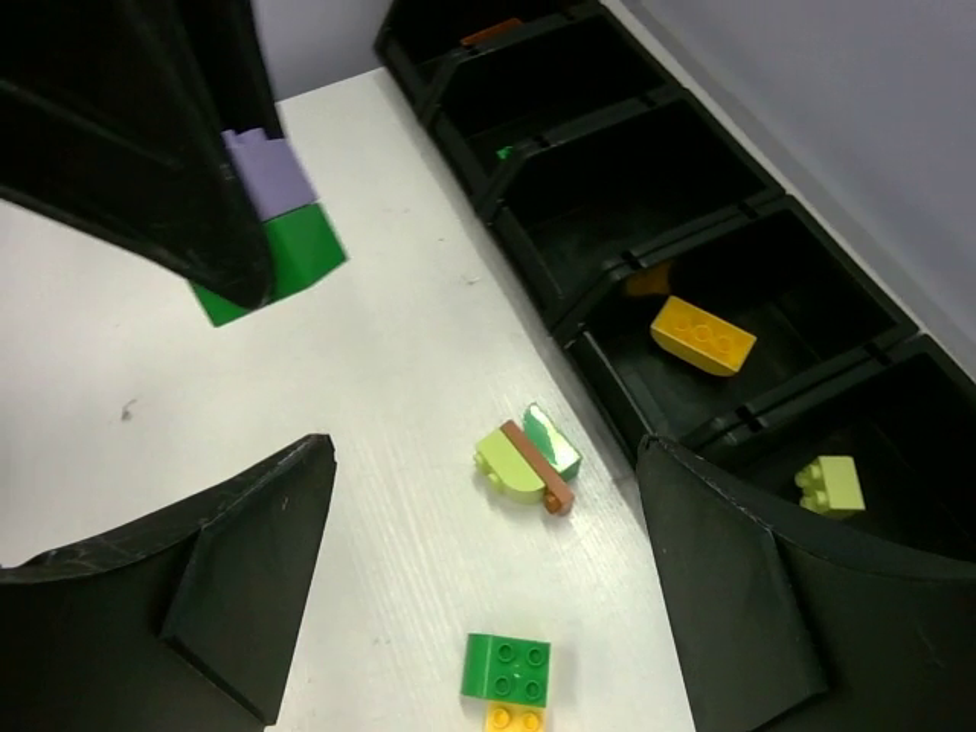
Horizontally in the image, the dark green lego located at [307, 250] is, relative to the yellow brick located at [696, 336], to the left.
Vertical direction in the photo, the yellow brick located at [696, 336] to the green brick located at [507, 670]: down.
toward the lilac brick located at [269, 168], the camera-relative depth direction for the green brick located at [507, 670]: closer
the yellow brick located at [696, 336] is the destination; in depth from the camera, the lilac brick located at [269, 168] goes farther
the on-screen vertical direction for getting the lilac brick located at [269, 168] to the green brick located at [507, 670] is down
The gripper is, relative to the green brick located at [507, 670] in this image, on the left.
